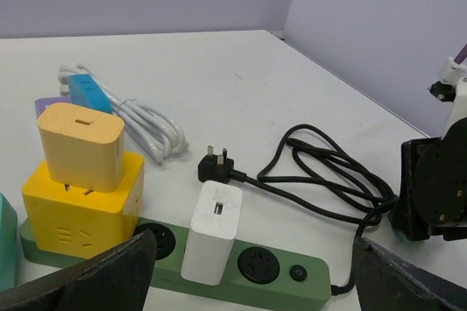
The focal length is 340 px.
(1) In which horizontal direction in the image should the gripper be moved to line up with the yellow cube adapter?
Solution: Left
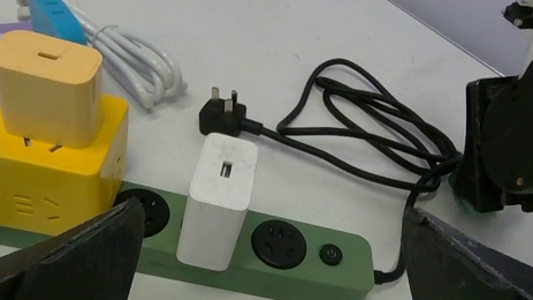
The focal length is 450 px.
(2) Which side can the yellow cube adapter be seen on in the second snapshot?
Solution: Left
